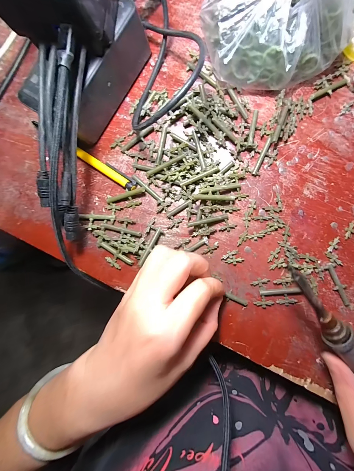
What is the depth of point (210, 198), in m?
0.197
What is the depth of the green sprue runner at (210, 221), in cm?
20.5
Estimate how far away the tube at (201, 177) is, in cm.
20.7
